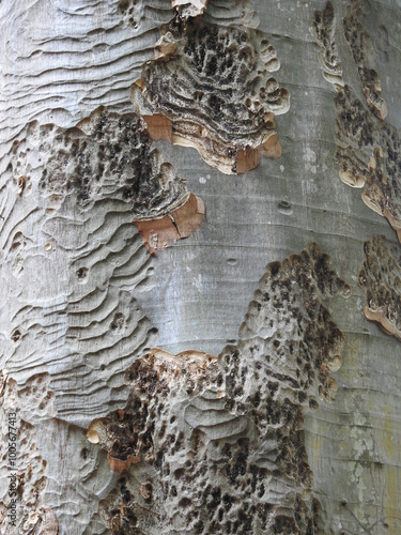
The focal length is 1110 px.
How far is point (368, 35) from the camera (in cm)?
162.5
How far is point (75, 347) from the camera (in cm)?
143.0
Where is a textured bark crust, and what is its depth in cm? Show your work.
Pixel: (214, 93)
Opposite edges: (159, 40), (277, 156)
Size in the image = √((277 − 159)² + (156 − 40)²) = 165 px
True size ≈ 22.0 cm
Distance = focal length × true size / size in the image = 1110 × 22.0 / 165 = 148.0 cm
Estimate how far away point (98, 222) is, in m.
1.455
